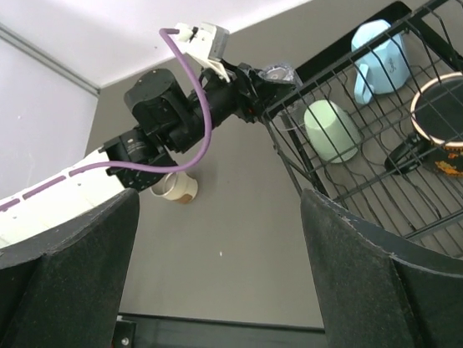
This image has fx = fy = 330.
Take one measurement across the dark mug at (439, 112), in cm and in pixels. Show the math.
True size ≈ 13.2 cm
Endpoints: (439, 77), (439, 171)
Apparent size = 171 - 77 = 94 px
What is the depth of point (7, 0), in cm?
87.2
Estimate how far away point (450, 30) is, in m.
0.577
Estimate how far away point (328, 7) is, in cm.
75.4
